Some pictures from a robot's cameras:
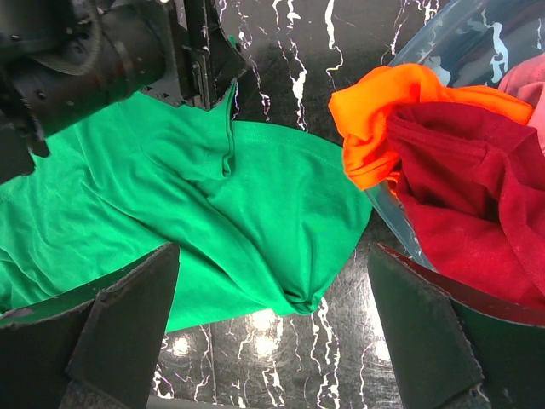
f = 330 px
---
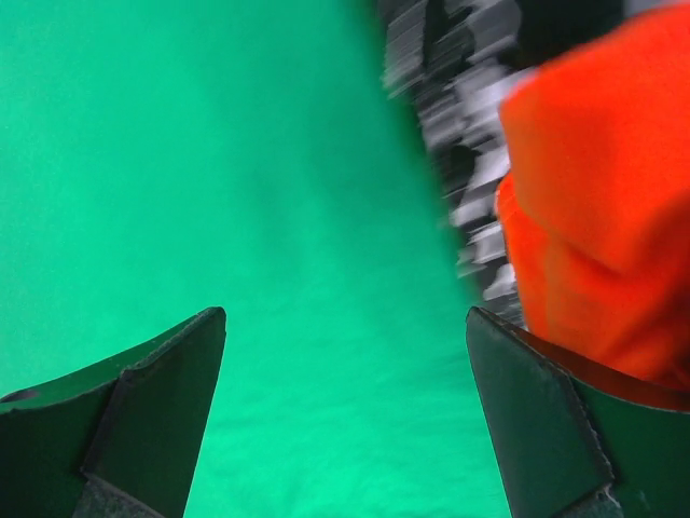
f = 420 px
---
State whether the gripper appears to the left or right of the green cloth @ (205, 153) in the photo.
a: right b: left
a
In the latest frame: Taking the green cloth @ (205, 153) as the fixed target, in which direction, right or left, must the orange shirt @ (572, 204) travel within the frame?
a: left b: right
a
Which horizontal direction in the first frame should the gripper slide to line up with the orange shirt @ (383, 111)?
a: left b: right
b
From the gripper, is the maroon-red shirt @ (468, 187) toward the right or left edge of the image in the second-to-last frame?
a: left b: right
b
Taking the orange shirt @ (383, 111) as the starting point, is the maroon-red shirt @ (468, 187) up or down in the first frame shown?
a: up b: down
b
